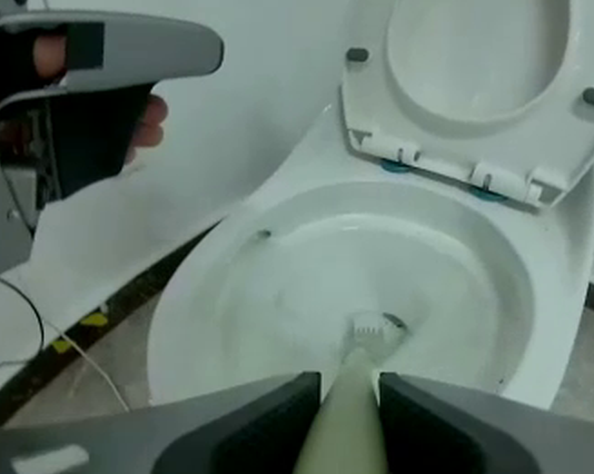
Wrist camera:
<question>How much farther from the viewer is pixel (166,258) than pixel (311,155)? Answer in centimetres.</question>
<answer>39</answer>
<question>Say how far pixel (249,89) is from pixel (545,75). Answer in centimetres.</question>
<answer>81</answer>
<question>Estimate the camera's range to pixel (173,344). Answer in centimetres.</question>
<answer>25</answer>
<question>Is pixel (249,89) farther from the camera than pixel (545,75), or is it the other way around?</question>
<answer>pixel (249,89)</answer>
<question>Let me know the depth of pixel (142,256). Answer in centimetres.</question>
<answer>78</answer>
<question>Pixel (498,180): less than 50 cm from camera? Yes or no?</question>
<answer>Yes.</answer>
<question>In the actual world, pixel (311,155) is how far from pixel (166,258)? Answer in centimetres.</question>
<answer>59</answer>
